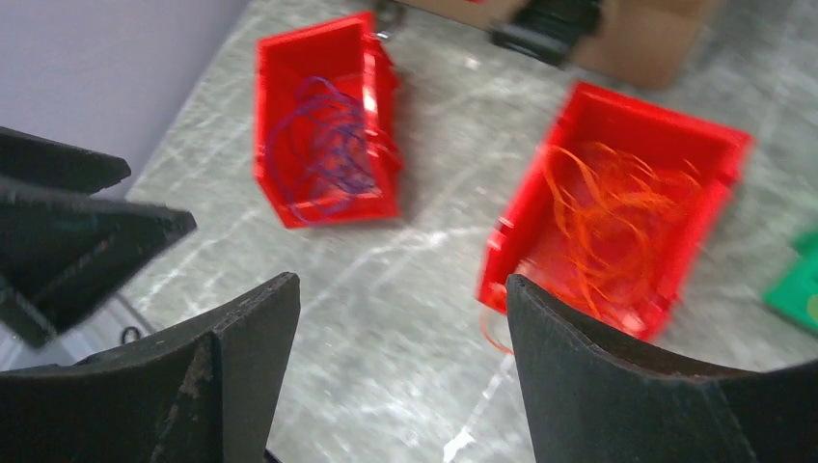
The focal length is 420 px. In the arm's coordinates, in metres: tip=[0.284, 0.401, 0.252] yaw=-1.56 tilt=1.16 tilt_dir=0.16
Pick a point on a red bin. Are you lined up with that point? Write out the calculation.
Red bin: pixel (331, 52)
Spot straight below the gripper: (502, 318)
Gap right in the picture ≈ -0.143 m
Gap up in the picture ≈ 0.256 m
Picture right, in the arm's axes = (cos(yaw), sin(yaw)) = (cos(-1.56), sin(-1.56)) = (0.011, -1.000)
Picture up, in the arm's axes = (-sin(yaw), cos(yaw)) = (1.000, 0.011)
Move = gap right · picture right + gap up · picture up = -0.143 · (0.011, -1.000) + 0.256 · (1.000, 0.011) = (0.254, 0.146) m
Target = tip + move = (0.284, 0.401) + (0.254, 0.146) = (0.538, 0.547) m
Length of the move = √(0.254² + 0.146²) = 0.293 m
Lined up (within 0.02 m)? 0.293 ≥ 0.02, so no
